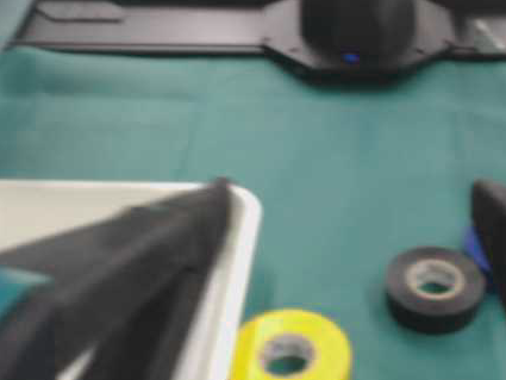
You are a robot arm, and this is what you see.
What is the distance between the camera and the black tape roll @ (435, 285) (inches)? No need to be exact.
The camera is 21 in from the black tape roll @ (435, 285).
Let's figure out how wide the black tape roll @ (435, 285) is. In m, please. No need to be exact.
The black tape roll @ (435, 285): about 0.06 m.
